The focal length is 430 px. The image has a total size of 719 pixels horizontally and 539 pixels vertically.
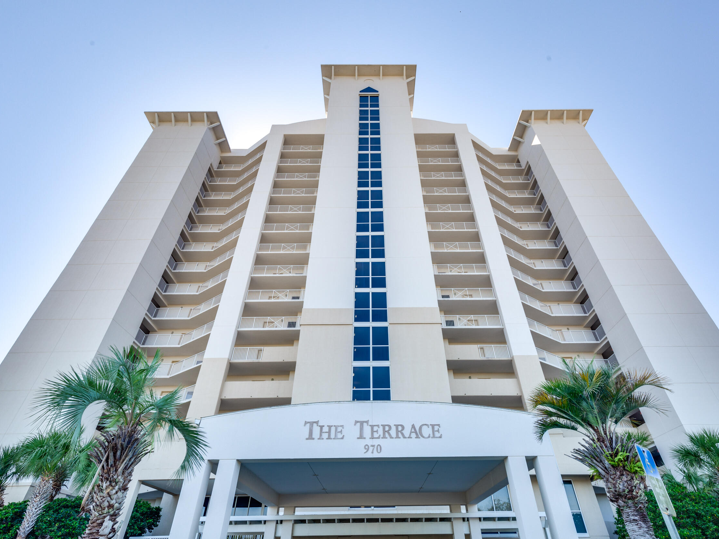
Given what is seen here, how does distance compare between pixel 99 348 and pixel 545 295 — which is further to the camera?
pixel 545 295

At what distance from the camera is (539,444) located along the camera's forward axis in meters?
12.7

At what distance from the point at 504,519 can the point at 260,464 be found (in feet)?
51.9

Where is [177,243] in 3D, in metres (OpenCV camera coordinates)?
(-15.39, -2.24, 36.51)

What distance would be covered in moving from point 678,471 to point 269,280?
26366 millimetres

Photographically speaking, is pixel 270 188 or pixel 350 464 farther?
pixel 270 188

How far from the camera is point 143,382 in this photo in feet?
36.5

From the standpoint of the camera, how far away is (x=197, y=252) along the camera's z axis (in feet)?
119

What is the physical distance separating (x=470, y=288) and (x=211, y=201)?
25534mm

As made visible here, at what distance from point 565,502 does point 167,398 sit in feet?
36.7

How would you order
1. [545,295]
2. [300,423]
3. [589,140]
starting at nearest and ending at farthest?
[300,423], [545,295], [589,140]

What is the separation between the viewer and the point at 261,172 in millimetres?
38350

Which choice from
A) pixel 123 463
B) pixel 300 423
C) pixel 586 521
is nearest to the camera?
pixel 123 463

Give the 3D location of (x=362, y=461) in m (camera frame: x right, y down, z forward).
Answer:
(0.10, 5.83, 12.97)

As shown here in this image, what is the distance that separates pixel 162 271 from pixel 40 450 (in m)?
20.4

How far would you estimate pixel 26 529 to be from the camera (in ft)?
47.9

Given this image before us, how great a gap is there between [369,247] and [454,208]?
11.0 m

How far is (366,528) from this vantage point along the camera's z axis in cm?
2088

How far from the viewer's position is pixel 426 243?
28.8 m

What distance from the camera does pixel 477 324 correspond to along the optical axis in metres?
28.5

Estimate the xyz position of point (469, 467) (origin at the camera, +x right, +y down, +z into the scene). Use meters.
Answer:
(3.68, 6.60, 14.17)

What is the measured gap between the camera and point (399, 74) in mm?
43515

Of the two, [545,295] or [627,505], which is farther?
[545,295]
